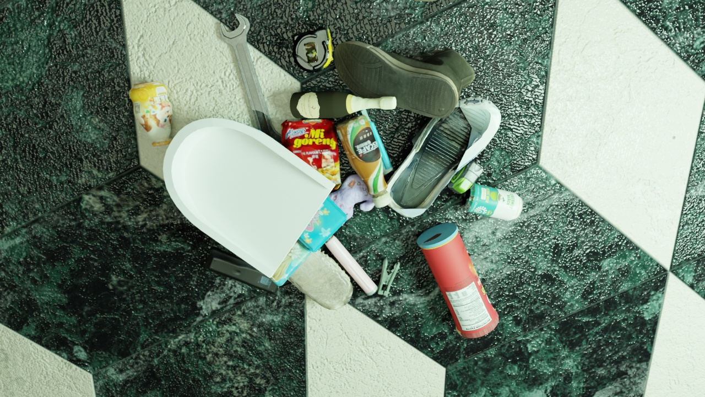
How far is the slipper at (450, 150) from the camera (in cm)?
91.8
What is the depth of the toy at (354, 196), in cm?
94.8
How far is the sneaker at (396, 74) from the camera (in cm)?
86.2
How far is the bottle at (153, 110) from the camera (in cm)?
87.6
